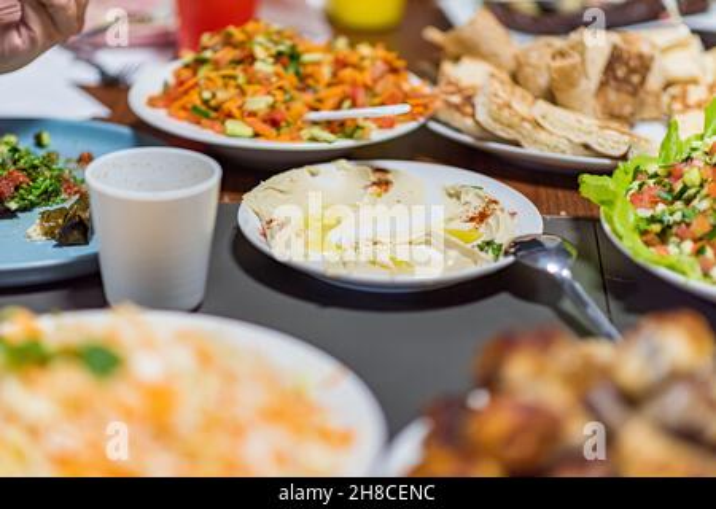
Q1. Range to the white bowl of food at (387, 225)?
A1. 99.8 centimetres

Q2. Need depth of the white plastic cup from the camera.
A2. 87.3 centimetres

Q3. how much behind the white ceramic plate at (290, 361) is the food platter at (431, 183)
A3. 27.0 centimetres

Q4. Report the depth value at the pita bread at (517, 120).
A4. 115.2 centimetres

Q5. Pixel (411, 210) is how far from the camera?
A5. 102.2 centimetres

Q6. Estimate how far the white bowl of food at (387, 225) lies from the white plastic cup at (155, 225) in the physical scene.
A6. 18.0 centimetres

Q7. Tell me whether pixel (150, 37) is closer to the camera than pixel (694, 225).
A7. no

